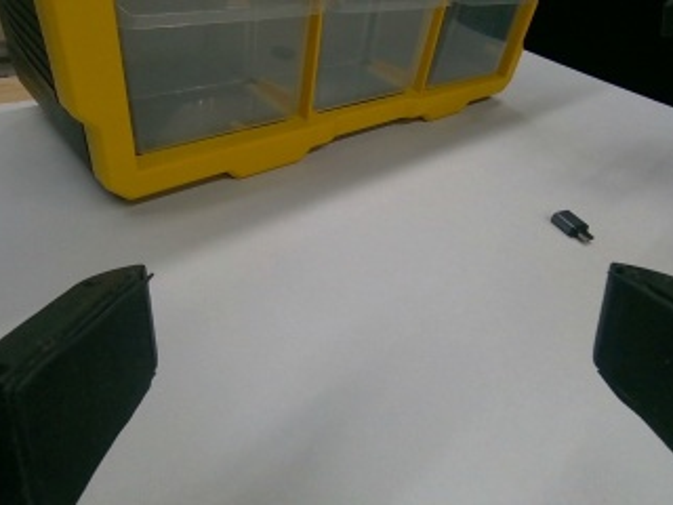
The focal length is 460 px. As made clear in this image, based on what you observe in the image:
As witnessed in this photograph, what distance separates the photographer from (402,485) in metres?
0.157

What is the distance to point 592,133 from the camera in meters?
0.430

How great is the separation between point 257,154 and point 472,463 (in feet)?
0.663

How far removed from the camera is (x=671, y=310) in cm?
7.3

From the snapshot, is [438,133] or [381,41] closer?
[381,41]

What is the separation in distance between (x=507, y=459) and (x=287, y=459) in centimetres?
8.2

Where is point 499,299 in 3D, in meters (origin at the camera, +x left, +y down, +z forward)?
(-0.084, 0.024, 0.237)

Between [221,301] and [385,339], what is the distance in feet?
0.249

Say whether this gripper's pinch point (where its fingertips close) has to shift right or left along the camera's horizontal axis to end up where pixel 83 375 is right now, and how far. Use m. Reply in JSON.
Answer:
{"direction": "left", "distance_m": 0.044}

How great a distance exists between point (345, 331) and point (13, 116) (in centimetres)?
27.1

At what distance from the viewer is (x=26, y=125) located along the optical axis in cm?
29.3

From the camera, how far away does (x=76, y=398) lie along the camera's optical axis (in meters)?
0.065

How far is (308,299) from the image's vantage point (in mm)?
216

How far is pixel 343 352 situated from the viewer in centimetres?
19.6

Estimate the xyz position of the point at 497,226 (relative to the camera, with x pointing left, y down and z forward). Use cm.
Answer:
(-10.1, -1.7, 28.9)

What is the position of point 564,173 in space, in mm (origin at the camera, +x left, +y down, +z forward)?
(-178, -62, 359)

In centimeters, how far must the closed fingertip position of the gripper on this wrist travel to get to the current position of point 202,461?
9.0

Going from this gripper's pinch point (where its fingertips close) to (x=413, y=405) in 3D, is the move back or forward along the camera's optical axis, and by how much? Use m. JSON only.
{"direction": "forward", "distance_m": 0.068}

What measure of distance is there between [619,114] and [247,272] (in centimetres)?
45.9

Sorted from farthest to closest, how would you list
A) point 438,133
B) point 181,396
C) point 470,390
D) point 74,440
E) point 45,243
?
point 438,133
point 45,243
point 470,390
point 181,396
point 74,440

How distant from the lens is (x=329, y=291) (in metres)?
0.222

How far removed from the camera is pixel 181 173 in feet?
0.817

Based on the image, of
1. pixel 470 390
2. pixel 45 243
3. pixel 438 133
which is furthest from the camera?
pixel 438 133

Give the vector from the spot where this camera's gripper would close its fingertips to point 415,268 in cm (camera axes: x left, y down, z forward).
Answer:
(-3.5, 0.1, 13.2)

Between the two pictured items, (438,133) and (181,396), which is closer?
(181,396)

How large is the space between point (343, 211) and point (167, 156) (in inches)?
4.10
